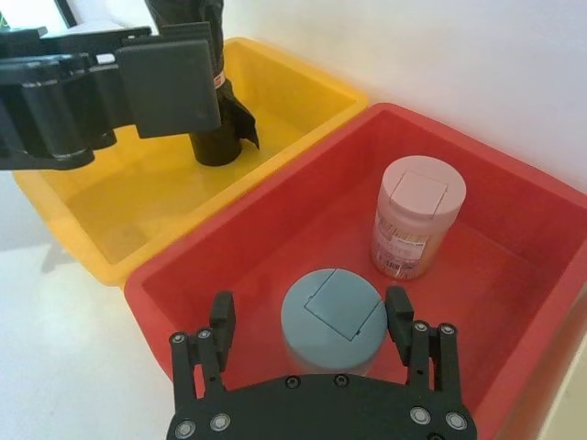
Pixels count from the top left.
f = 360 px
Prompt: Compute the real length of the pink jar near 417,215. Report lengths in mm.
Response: Looks like 86 millimetres.

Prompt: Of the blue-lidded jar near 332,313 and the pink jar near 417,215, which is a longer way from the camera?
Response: The pink jar is further.

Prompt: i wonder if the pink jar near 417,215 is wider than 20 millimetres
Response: yep

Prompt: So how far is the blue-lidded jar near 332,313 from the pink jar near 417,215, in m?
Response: Close to 0.084 metres.

